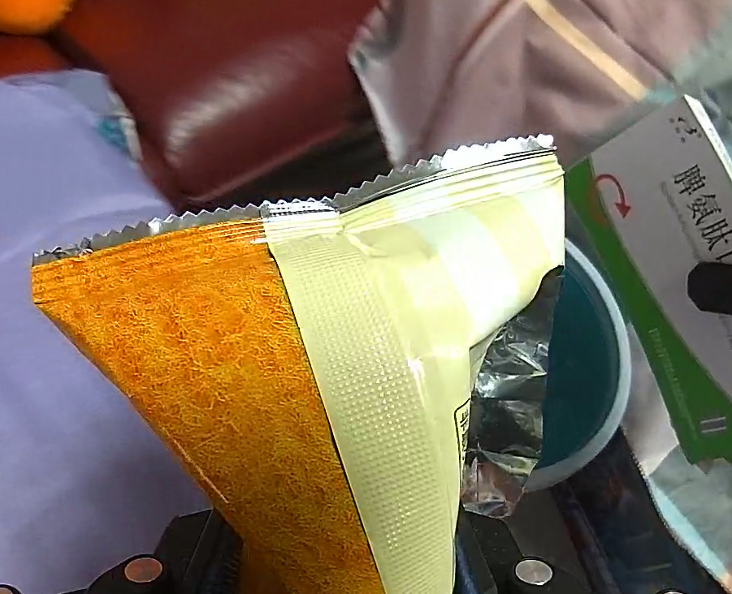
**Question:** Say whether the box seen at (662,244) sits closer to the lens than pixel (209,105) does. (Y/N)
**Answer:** Y.

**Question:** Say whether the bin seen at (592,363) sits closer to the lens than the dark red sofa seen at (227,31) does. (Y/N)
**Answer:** Y.

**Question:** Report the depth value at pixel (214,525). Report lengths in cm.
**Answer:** Estimated at 8cm.

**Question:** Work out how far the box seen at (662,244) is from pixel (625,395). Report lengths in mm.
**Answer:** They're about 190mm apart.

